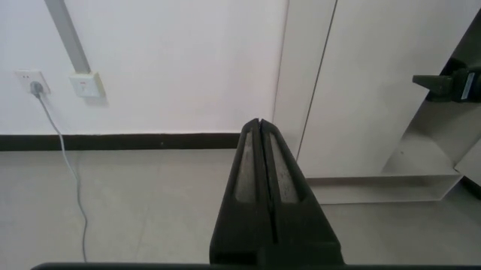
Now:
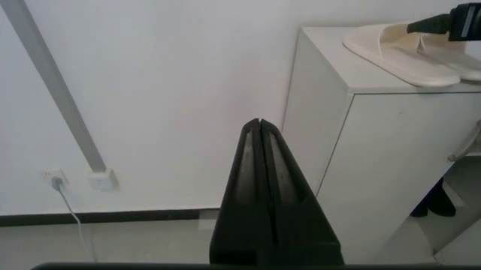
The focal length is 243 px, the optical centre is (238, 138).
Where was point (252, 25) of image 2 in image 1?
out of view
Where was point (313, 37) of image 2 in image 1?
out of view
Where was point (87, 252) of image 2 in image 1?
[70, 177]
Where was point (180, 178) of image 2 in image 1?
[174, 88]
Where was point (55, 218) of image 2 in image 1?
[37, 143]
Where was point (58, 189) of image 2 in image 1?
[38, 96]
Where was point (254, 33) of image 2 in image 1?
out of view
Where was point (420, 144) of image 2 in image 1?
out of view
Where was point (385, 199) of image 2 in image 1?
[411, 43]
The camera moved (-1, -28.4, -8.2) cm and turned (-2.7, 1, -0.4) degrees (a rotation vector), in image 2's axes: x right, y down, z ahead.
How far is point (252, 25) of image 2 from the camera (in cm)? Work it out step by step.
In image 1: out of view, so can't triangulate
Depth by eye ≈ 47.7 cm
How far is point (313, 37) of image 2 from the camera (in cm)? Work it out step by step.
In image 1: out of view, so can't triangulate
Depth by eye ≈ 42.5 cm
